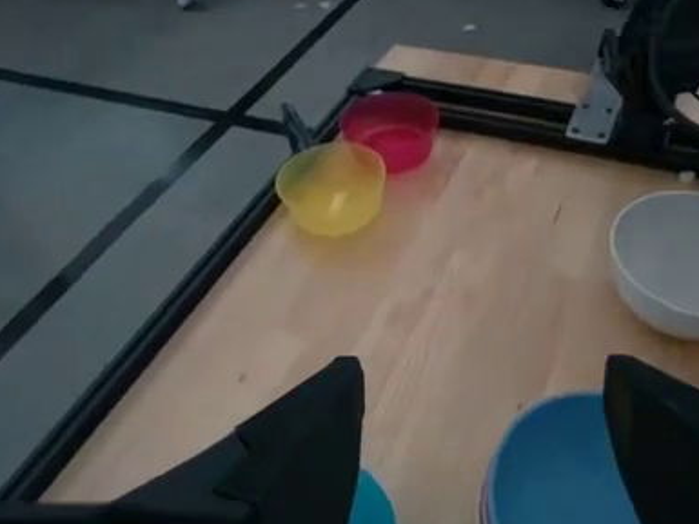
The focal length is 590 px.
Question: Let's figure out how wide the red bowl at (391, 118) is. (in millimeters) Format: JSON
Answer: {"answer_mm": 118}

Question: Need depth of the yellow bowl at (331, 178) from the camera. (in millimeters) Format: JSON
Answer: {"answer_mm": 694}

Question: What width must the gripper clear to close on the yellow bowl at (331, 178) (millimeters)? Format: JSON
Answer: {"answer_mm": 117}

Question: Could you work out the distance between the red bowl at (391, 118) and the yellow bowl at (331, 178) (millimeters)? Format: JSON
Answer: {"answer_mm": 128}

